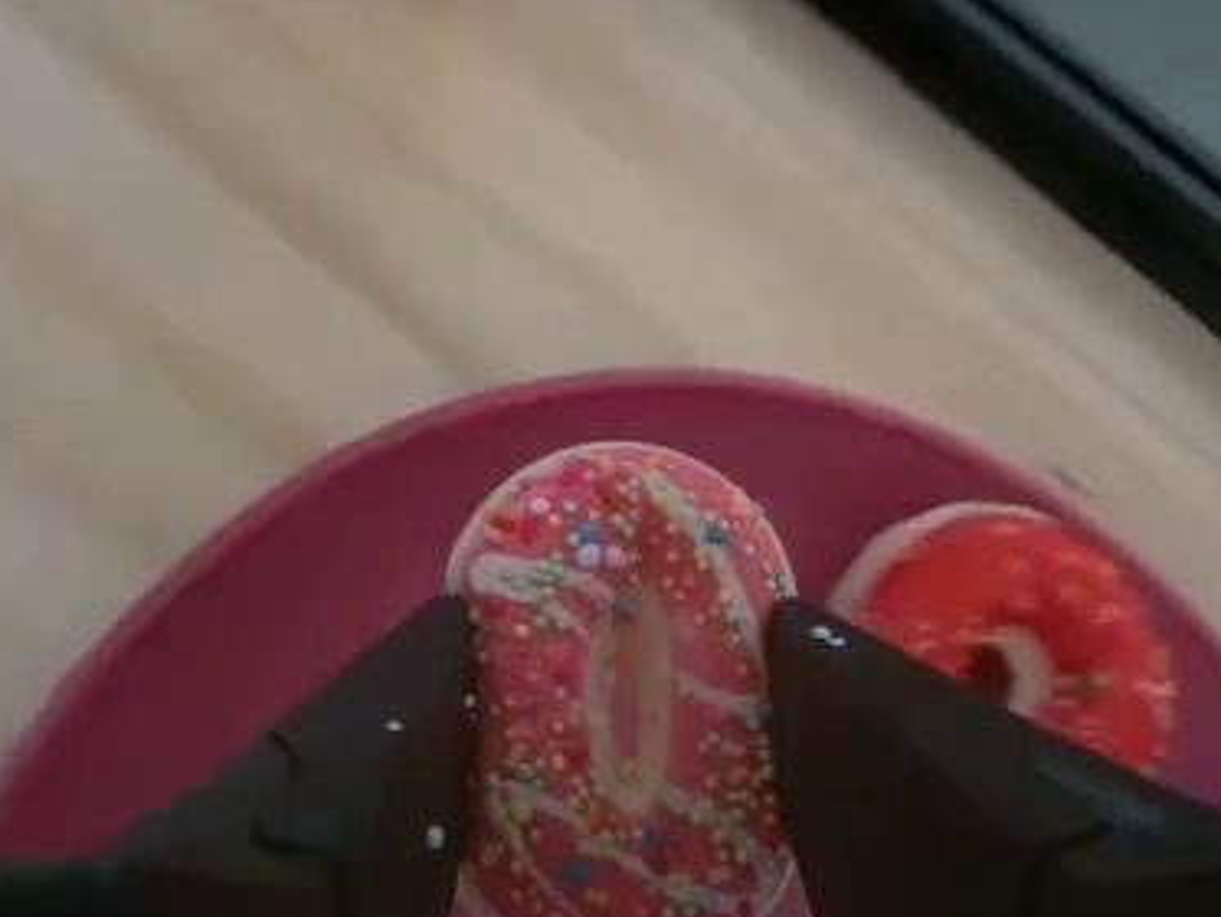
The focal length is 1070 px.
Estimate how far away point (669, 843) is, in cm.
9.6
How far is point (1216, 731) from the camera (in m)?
0.15
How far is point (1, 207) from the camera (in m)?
0.16
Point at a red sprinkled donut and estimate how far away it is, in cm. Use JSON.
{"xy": [620, 568], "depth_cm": 10.5}
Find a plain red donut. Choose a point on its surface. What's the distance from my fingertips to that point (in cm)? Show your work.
Where the fingertips would meet: at (633, 645), depth ≈ 10.9 cm
Plain red donut: at (1003, 627), depth ≈ 14.6 cm
Forward = object depth − fingertip depth = 14.6 − 10.9 = 3.7 cm
Right of the fingertips ≈ 5.4 cm
Down from the fingertips ≈ 0.4 cm
Straight-line distance = √(forward² + right² + down²) = √(3.7² + 5.4² + 0.4²) = 6.6 cm
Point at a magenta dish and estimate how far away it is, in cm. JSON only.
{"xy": [194, 699], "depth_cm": 12.6}
